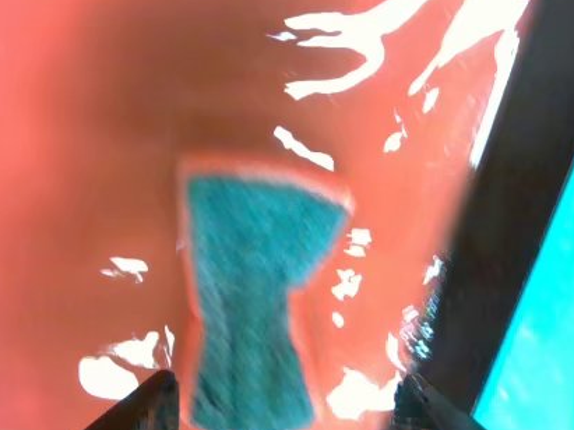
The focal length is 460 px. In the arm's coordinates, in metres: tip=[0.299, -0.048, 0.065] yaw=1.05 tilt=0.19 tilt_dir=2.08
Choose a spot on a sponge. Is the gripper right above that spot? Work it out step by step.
Sponge: at (264, 224)
Going straight down, the gripper lands at: (272, 305)
Offset right in the image ≈ -0.002 m
Offset up in the image ≈ 0.025 m
Image right, in the arm's axes = (cos(yaw), sin(yaw)) = (cos(1.05), sin(1.05)) = (0.498, 0.867)
Image up, in the arm's axes = (-sin(yaw), cos(yaw)) = (-0.867, 0.498)
Move = offset right · image right + offset up · image up = -0.002 · (0.498, 0.867) + 0.025 · (-0.867, 0.498) = (-0.023, 0.011) m
Target = tip + move = (0.299, -0.048) + (-0.023, 0.011) = (0.276, -0.037) m
Length of the move = √((-0.023)² + 0.011²) = 0.025 m
Lined up (within 0.02 m)? 0.025 ≥ 0.02, so no
